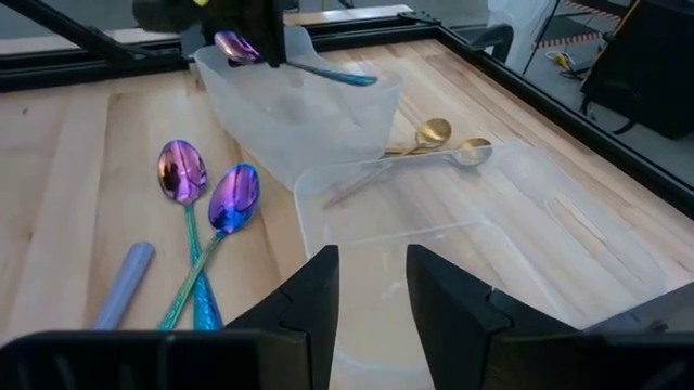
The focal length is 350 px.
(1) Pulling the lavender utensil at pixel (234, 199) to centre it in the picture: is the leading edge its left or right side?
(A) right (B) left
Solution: (A)
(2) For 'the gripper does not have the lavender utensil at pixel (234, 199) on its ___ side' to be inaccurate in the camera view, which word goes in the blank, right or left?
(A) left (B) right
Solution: (A)
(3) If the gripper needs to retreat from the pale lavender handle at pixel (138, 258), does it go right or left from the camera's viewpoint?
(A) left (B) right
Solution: (B)
